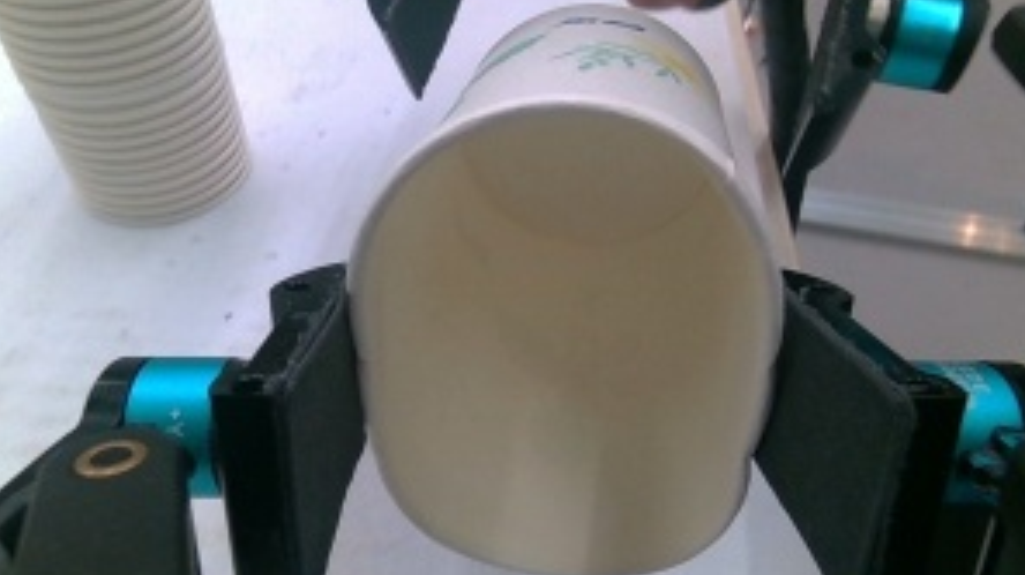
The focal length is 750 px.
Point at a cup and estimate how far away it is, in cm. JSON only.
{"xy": [555, 382], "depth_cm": 12.8}
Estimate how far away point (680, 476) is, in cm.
10.4
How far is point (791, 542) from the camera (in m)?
0.217
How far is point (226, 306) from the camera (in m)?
0.273
